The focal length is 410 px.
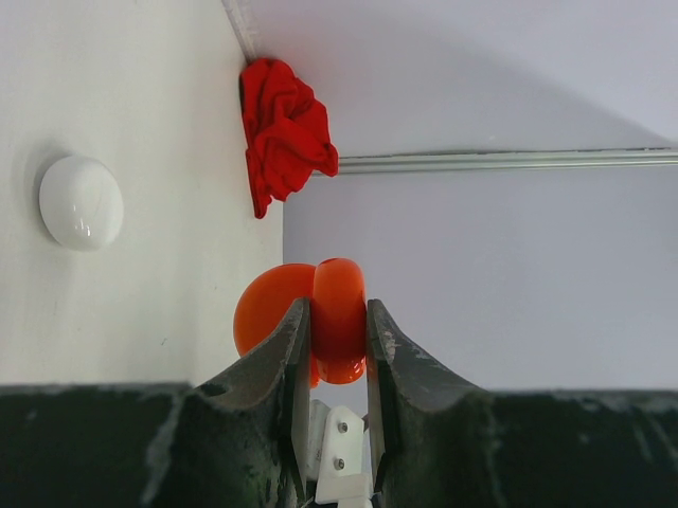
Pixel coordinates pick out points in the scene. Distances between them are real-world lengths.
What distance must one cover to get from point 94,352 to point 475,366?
0.757m

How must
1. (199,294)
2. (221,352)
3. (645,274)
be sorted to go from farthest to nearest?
(645,274), (221,352), (199,294)

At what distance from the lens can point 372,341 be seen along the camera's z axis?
4.26 inches

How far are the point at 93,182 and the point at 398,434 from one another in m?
0.207

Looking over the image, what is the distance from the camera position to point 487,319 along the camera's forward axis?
0.860 m

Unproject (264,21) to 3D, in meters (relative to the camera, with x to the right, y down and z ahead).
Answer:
(-0.103, -0.295, 0.522)

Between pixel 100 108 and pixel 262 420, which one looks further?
pixel 100 108

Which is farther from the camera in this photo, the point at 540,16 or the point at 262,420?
the point at 540,16

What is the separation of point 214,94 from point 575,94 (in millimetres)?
602

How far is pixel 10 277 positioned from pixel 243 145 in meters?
0.416

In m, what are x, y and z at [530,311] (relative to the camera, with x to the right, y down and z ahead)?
(0.386, 0.123, 0.859)

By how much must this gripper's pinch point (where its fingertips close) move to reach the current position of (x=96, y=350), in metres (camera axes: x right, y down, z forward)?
(-0.141, 0.037, 0.086)

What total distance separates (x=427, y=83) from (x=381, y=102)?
8.9 centimetres

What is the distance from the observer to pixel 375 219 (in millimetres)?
910

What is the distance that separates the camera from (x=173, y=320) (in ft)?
1.104

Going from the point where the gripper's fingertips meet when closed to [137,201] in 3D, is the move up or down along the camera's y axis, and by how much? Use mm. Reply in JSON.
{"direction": "up", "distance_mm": 55}

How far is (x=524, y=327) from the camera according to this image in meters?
0.854

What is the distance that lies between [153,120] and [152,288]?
12.7cm

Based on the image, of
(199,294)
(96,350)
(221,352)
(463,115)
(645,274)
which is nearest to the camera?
(96,350)

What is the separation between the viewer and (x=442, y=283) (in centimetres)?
87.8

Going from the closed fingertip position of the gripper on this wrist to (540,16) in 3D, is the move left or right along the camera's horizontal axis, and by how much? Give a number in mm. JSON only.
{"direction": "right", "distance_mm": 249}

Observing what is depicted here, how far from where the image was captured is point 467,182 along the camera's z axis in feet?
3.005

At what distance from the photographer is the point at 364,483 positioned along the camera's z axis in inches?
8.33

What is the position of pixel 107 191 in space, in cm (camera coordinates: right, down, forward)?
(-12.7, -3.3, 21.9)

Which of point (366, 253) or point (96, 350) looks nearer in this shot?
point (96, 350)

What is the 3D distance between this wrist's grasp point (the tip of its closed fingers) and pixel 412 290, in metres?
0.746

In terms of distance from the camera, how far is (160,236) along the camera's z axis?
1.047 ft
